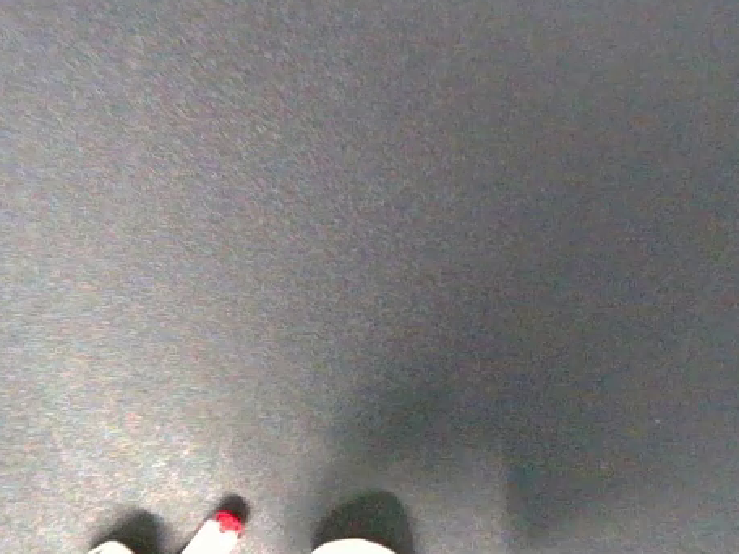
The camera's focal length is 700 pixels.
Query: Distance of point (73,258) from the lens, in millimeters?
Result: about 120 millimeters
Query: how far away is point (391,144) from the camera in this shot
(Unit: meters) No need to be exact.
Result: about 0.12 meters
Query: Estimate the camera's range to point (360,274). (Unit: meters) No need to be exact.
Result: about 0.12 meters
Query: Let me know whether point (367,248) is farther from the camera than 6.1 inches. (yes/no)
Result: no
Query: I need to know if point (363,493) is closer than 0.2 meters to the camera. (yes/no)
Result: yes
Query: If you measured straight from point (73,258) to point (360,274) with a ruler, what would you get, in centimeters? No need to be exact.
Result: about 5 centimeters
